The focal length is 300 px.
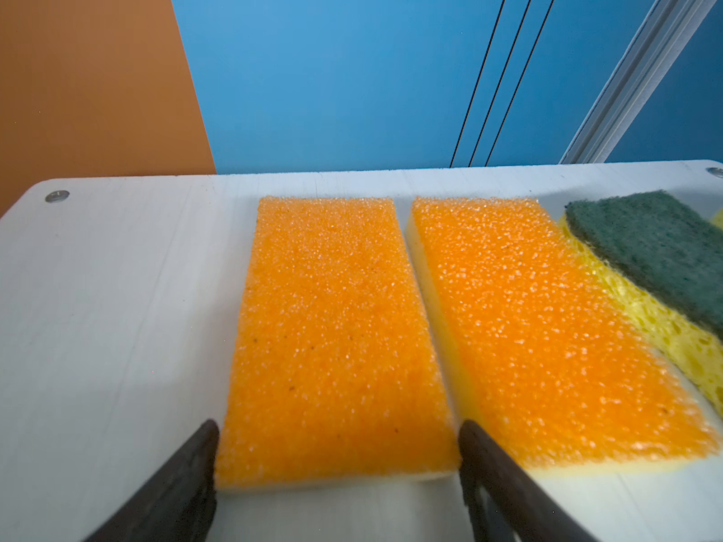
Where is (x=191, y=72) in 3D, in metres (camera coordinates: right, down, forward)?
(-0.144, -0.157, 0.245)

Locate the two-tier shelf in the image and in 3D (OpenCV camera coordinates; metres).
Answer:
[80, 305], at (-0.123, 0.014, 0.124)

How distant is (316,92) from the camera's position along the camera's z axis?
0.993ft

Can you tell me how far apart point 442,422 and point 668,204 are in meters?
0.173

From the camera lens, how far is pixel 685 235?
0.154 m

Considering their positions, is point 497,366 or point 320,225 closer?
point 497,366

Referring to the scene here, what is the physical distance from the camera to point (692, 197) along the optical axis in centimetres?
22.4

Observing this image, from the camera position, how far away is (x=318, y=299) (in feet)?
0.362

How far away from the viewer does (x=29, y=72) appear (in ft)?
0.652

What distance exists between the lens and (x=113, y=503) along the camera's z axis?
0.084 metres

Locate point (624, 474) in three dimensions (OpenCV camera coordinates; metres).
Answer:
(0.085, 0.062, 0.106)

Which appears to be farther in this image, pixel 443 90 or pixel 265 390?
pixel 443 90

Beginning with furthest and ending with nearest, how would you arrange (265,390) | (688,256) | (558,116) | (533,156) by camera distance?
(533,156)
(558,116)
(688,256)
(265,390)

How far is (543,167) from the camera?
9.39 inches

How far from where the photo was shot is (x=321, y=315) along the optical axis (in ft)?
0.348

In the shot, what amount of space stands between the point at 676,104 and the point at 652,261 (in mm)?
486

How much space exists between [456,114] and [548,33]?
131 mm

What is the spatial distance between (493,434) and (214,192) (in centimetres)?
18.4
